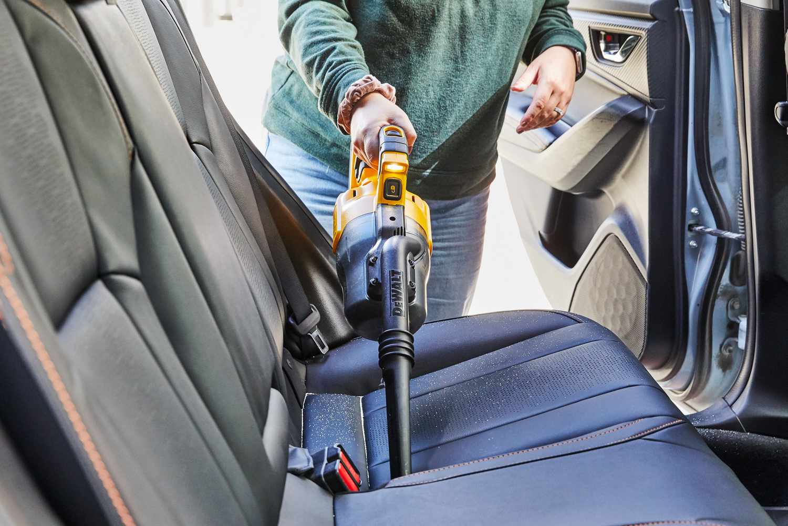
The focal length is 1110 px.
The longest side of the seat belt buckle at pixel (x=325, y=467) is approximately 0.09 m.
The physical width of the speaker grille comes out to 0.16 m.
A grasp on the seat belt buckle at pixel (x=325, y=467) requires a jaw opening of about 0.05 m.
From the image, the width of the handheld vacuum is estimated at 0.12 m.
